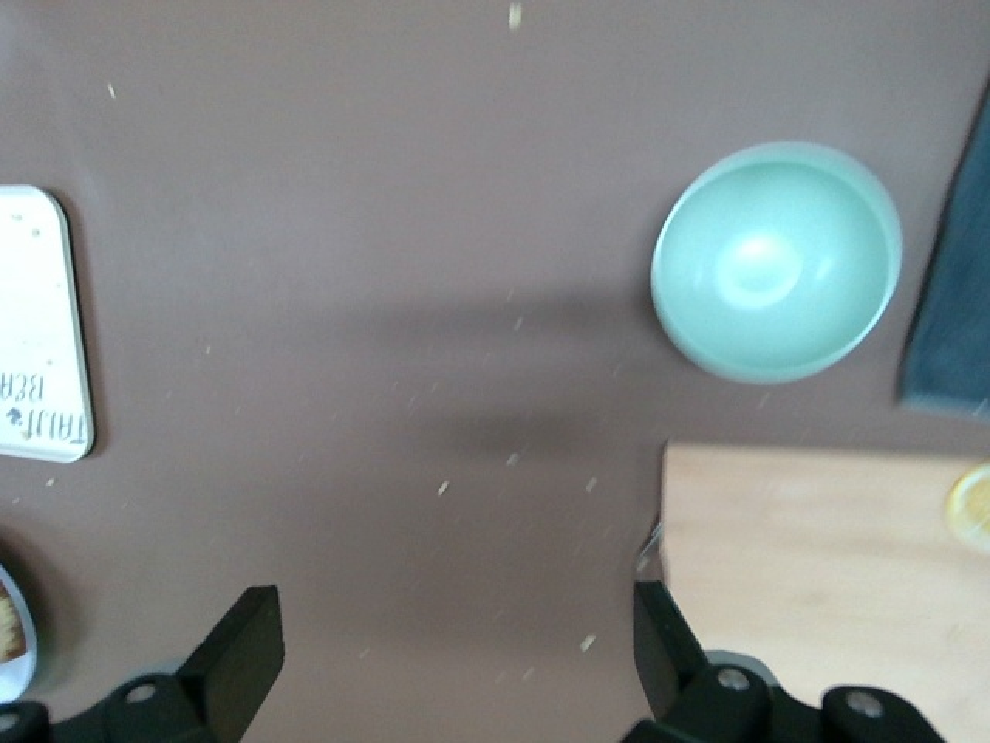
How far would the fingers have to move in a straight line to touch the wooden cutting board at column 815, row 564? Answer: 13.6 inches
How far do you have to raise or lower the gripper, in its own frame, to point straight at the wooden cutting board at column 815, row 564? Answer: 3.9 inches down
